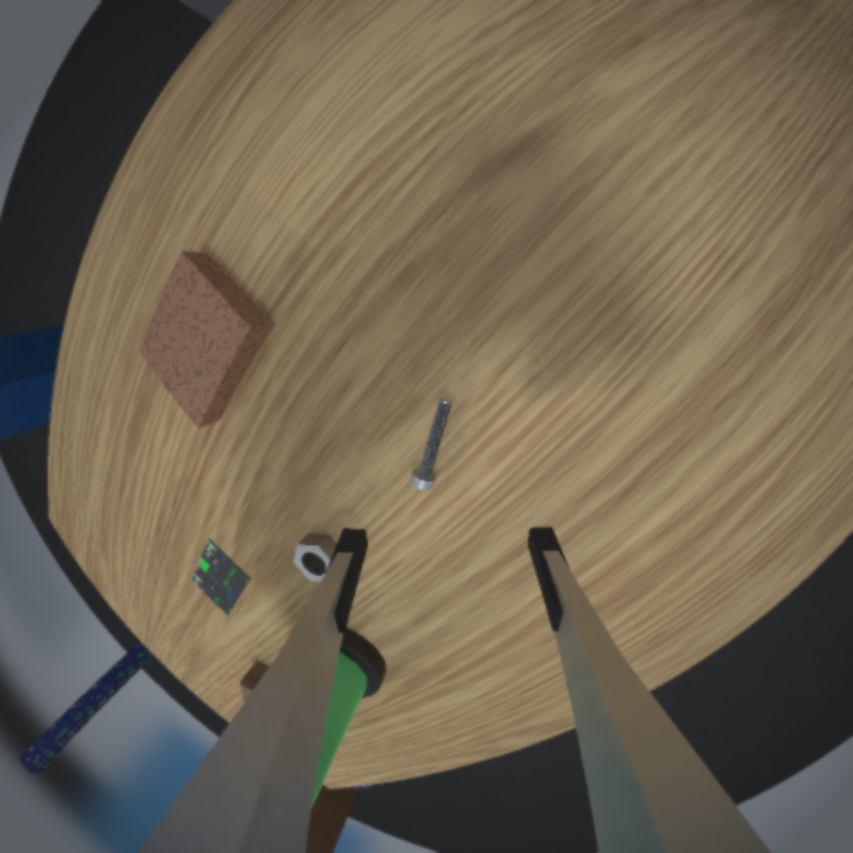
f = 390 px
The nut at column 310, row 560 sits 19 centimeters from the gripper's fingertips.
The side of the gripper that the spot at column 317, row 50 is on is the left.
The TCP reaches the box at column 203, row 336 after a tool-frame translation of 16 centimeters to the left, 6 centimeters up and 12 centimeters forward.
Looking down the gripper's axis, the fingertips are behind the card at column 219, row 576 by 14 centimeters.
